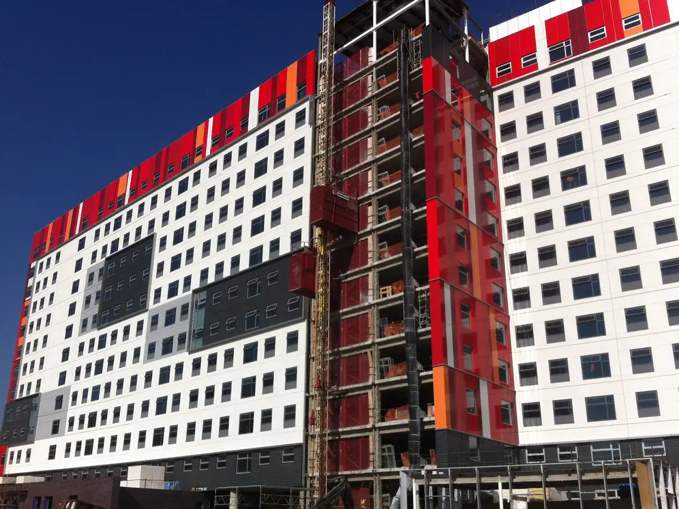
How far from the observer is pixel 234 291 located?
7100 cm

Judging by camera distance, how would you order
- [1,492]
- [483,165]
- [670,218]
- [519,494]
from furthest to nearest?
[1,492] > [483,165] > [670,218] > [519,494]

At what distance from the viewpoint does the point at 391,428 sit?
2143 inches

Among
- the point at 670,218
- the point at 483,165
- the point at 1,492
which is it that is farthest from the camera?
the point at 1,492

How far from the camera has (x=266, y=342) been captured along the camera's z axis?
215ft

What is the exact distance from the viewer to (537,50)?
65.7 metres

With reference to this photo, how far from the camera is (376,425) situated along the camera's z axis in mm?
55187

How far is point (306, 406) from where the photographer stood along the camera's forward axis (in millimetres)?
60437

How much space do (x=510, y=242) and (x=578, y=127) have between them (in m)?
11.3

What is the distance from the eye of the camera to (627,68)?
59.8m

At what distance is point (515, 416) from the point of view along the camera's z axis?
5716 centimetres

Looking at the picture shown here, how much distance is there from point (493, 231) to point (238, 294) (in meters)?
25.4

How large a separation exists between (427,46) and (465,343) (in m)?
26.0

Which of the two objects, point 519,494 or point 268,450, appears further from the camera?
point 268,450

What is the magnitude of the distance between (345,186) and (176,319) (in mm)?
24713

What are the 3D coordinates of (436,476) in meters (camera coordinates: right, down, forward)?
(5.66, 12.96, 41.81)

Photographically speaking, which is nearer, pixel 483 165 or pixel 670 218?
pixel 670 218

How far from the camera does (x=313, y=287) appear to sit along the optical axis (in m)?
61.8

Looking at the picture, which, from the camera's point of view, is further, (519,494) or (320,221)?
(320,221)

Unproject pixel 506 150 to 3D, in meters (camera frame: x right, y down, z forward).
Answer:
(15.27, -9.52, 65.44)

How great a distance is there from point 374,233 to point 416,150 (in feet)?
26.2

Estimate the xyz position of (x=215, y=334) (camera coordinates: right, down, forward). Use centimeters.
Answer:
(-1228, 792, 7119)

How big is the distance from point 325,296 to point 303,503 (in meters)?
16.9
